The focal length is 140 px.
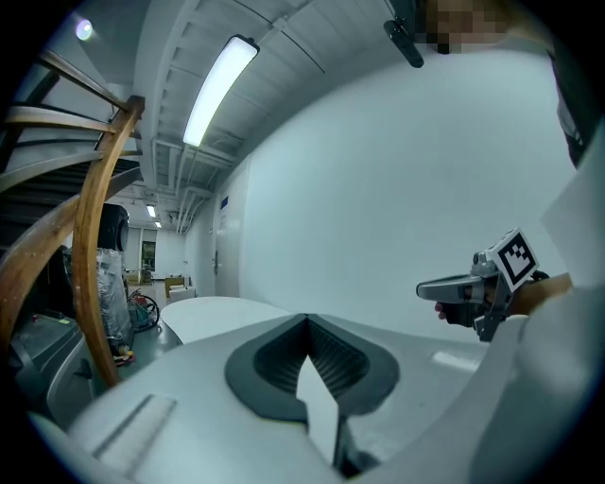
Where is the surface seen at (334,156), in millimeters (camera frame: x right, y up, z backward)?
(142, 426, -647)

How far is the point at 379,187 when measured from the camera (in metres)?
0.504

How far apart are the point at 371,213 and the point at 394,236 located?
12.8 centimetres

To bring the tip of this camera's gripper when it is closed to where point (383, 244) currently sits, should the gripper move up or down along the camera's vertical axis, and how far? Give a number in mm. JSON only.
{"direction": "up", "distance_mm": 44}

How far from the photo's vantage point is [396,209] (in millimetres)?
460

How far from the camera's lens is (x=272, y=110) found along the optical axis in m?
1.129

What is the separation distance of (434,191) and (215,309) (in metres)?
1.160

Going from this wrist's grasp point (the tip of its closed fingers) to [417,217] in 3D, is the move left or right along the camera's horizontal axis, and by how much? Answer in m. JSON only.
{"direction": "right", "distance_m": 0.369}

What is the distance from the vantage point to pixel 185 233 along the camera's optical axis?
3769 millimetres

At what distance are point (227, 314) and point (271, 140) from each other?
51.83 inches

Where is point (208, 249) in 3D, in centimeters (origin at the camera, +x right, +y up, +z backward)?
(-155.6, -11.5, -205.1)

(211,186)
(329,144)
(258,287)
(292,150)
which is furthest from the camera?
(211,186)

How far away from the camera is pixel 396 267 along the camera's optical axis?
0.449 m

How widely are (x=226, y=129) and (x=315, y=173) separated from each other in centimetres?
147.9

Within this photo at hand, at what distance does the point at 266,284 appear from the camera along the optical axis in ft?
3.041

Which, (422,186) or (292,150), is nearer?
(422,186)

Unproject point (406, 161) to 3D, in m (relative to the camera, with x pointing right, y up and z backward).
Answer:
(0.377, 0.302, -0.430)

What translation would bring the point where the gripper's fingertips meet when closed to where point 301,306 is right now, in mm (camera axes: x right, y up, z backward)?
(-32, -286, -604)

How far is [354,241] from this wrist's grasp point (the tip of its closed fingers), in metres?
0.494

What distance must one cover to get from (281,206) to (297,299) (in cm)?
55.9

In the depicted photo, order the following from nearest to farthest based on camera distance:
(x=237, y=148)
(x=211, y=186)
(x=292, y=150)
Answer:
(x=292, y=150)
(x=237, y=148)
(x=211, y=186)

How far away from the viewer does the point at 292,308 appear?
0.752 meters

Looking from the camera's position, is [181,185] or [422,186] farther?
[181,185]

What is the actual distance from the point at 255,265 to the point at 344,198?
77.4 centimetres

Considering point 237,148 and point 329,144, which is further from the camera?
point 237,148

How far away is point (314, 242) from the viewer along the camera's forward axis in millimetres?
695

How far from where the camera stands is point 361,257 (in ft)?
1.765
